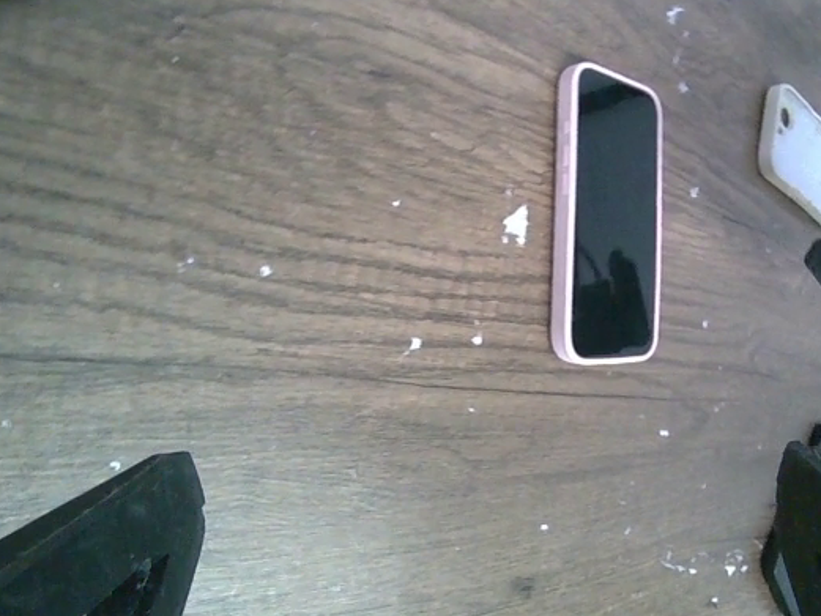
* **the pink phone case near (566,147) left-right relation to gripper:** Right
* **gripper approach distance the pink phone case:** 22.6 cm
